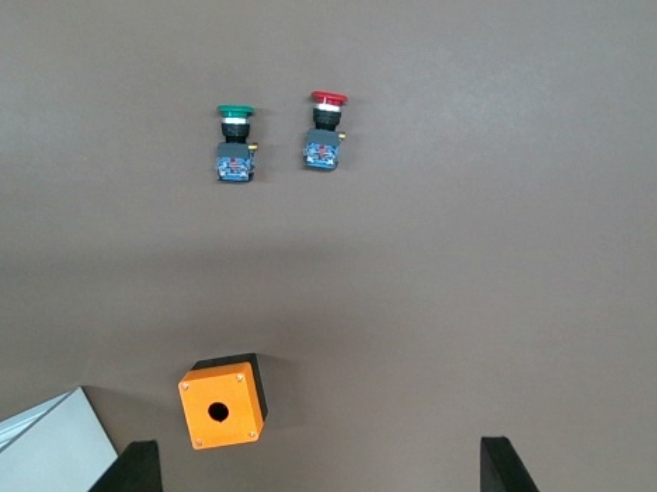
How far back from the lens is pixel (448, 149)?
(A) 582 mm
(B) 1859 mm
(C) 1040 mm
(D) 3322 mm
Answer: (A) 582 mm
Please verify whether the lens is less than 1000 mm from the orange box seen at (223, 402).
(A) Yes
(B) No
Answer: (A) Yes
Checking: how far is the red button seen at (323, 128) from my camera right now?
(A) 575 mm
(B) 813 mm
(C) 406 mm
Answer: (A) 575 mm
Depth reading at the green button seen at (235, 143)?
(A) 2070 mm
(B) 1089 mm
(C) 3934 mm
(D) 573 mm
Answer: (D) 573 mm
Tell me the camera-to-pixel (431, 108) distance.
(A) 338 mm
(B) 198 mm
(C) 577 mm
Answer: (C) 577 mm
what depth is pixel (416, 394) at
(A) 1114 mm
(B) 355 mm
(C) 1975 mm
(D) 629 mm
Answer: (D) 629 mm
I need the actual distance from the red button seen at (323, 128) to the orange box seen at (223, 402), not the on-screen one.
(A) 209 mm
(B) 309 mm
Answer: (B) 309 mm
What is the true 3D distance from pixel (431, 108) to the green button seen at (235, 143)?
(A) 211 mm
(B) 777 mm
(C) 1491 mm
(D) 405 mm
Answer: (A) 211 mm
